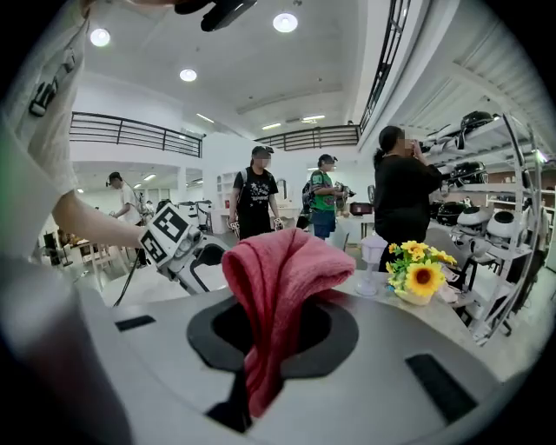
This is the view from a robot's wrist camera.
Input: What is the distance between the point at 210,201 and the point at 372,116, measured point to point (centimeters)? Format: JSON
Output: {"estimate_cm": 503.8}
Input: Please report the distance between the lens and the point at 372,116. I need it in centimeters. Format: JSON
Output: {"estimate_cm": 201.9}
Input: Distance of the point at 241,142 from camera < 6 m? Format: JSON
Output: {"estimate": true}
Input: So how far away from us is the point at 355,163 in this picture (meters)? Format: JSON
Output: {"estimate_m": 4.065}
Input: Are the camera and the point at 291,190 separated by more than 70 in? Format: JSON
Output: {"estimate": true}
